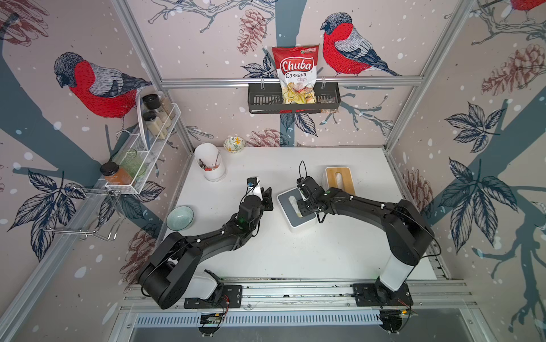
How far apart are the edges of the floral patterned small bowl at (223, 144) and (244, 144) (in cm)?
12.5
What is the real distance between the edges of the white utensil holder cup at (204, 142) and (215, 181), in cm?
20.2
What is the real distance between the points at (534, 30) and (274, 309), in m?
1.118
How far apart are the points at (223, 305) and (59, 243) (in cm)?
50.4
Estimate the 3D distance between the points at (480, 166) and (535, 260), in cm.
29.3
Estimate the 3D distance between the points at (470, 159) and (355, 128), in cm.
56.0
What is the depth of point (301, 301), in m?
0.735
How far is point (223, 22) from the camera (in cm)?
79.6
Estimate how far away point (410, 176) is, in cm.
107.6
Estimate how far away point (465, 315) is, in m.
0.720
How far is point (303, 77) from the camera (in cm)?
84.1
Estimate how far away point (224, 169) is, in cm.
108.8
